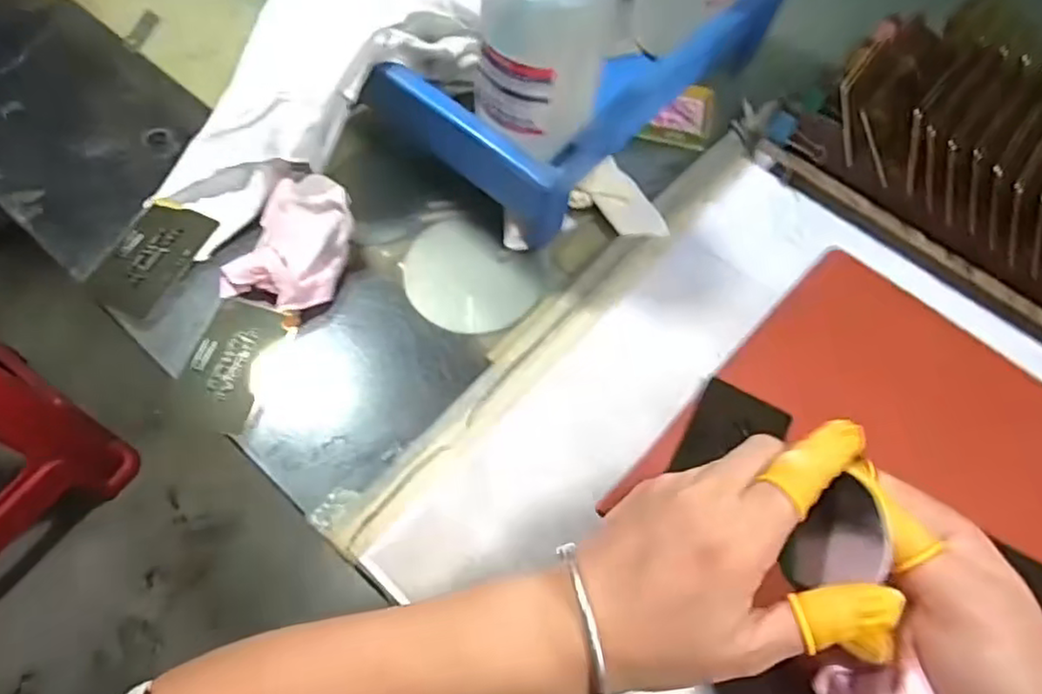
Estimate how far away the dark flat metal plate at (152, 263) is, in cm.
44.0
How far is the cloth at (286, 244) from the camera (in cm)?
43.0
